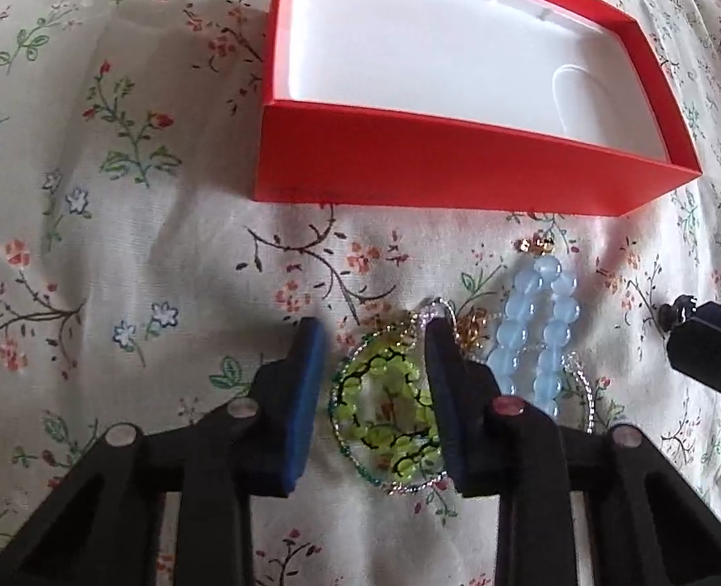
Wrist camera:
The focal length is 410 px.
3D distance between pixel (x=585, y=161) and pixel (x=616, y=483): 10 cm
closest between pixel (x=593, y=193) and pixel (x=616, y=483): pixel (x=616, y=483)
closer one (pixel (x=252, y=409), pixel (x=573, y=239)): pixel (x=252, y=409)
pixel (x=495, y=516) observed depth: 14 cm
